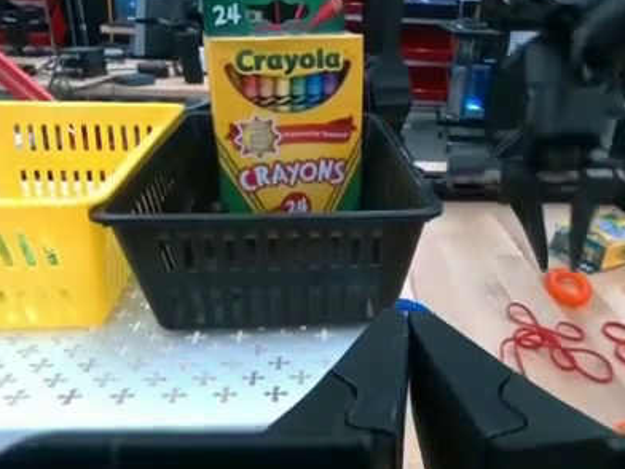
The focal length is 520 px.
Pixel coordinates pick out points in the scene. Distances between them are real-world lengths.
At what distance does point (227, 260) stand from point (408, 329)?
9.8 cm

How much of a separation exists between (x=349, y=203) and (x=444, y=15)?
388.5 cm

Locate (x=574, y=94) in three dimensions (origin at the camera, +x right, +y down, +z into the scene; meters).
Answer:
(0.200, -0.107, 0.377)

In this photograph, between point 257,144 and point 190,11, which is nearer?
point 257,144

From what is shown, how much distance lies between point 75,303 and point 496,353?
32.3 centimetres

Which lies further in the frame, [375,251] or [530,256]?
[530,256]

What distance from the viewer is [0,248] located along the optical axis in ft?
0.593

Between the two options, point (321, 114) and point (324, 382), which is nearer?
point (324, 382)

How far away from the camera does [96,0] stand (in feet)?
12.612

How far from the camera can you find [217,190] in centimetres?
30.8

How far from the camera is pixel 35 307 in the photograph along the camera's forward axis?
19.8 cm

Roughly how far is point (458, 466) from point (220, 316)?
5.50 inches

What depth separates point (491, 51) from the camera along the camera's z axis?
12.113 feet

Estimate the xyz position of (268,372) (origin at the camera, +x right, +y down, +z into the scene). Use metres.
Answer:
(-0.015, 0.048, 0.181)

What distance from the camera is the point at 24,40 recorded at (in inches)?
100.03

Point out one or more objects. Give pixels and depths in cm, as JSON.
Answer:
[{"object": "black basket", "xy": [263, 227], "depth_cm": 17.1}, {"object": "crayon box", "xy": [284, 106], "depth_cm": 25.1}]

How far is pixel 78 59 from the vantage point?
1.952 m

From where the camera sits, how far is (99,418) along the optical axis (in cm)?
16.3
